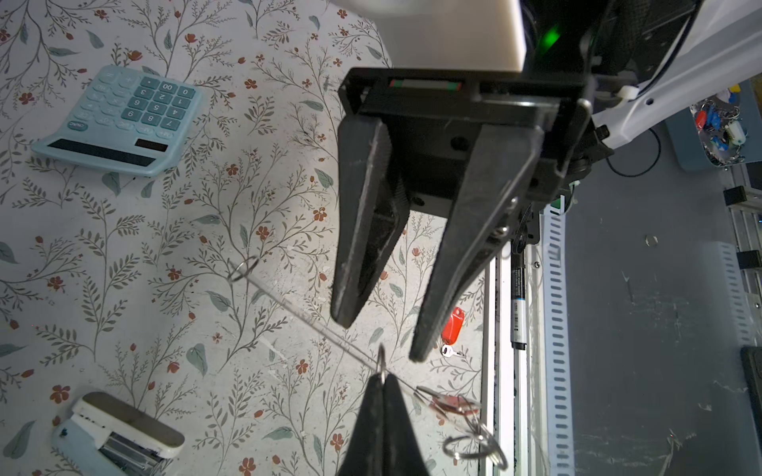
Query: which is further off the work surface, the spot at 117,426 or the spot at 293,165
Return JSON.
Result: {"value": "spot at 117,426"}
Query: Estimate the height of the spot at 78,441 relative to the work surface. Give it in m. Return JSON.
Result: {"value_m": 0.028}
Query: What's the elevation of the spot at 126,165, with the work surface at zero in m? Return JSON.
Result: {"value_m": 0.041}
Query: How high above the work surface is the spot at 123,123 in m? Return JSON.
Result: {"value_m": 0.024}
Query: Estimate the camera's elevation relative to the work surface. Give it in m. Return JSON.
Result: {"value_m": 0.357}
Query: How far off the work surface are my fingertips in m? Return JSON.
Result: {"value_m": 0.255}
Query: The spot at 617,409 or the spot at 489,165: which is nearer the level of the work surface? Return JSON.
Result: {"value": "spot at 617,409"}
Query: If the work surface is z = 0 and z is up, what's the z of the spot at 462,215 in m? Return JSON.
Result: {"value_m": 0.272}
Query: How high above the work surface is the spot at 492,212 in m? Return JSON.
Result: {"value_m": 0.277}
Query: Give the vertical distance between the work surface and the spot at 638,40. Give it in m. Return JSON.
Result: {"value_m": 0.260}
